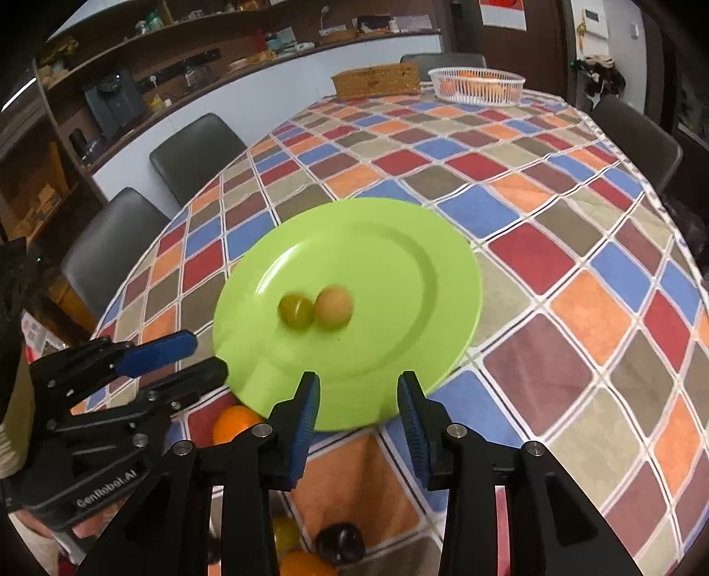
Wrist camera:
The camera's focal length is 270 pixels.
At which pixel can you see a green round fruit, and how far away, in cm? (296, 311), 20.2 cm
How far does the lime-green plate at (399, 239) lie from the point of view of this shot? About 23.8 cm.
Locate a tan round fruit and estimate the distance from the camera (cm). (333, 307), 19.0 cm
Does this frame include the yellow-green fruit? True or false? True.
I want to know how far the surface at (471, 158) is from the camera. About 32.2 cm.
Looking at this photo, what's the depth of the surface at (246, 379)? About 18.1 cm.
